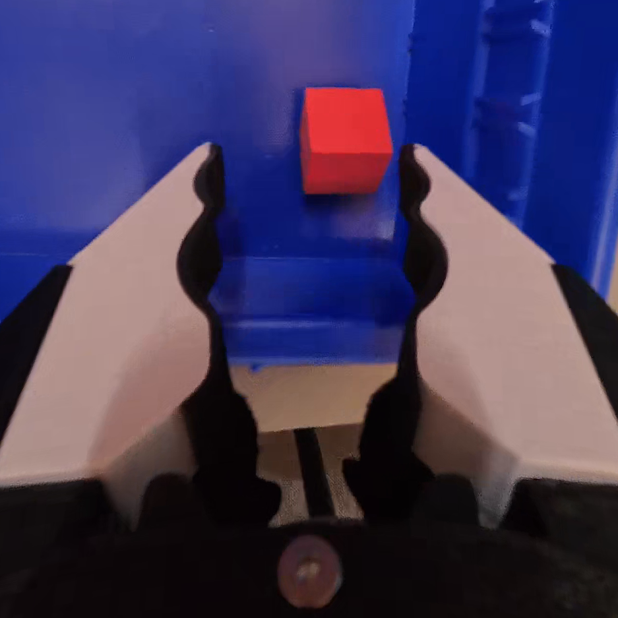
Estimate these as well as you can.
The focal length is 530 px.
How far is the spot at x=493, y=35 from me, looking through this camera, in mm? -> 129 millimeters
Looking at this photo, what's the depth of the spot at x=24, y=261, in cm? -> 18.8 centimeters
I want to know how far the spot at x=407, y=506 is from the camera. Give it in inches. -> 9.5 inches
